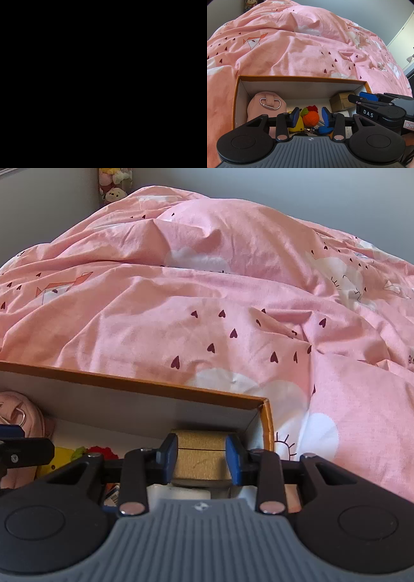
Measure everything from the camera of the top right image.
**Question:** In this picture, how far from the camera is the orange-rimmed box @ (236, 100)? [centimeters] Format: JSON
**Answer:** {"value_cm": 11.9}

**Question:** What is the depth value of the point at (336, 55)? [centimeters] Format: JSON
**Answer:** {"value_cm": 35.8}

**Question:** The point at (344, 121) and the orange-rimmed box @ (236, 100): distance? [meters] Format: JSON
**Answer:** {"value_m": 0.153}

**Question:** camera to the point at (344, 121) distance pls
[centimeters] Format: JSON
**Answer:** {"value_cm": 8.3}

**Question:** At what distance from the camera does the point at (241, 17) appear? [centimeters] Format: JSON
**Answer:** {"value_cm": 36.2}

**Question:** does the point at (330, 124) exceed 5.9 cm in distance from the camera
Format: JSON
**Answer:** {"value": true}

